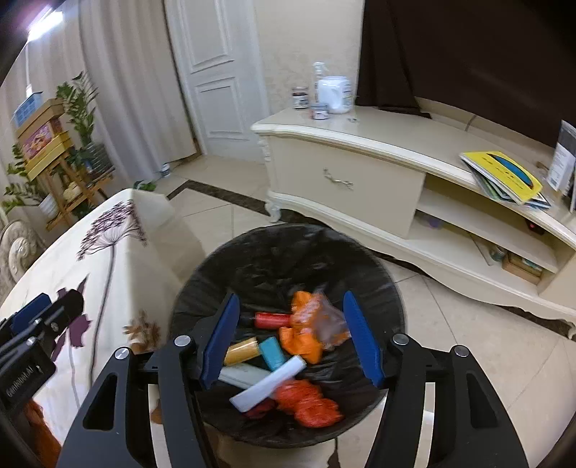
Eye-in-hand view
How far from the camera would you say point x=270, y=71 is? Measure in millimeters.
Depth: 1090 mm.
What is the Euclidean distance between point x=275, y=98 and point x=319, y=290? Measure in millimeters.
My estimate is 1372 mm.
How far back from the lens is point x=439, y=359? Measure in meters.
About 0.065 m from the camera.
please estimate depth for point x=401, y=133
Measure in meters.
I'd estimate 0.606 m.
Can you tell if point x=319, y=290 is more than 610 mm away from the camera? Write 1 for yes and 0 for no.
0
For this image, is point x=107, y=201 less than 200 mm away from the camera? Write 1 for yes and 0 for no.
0
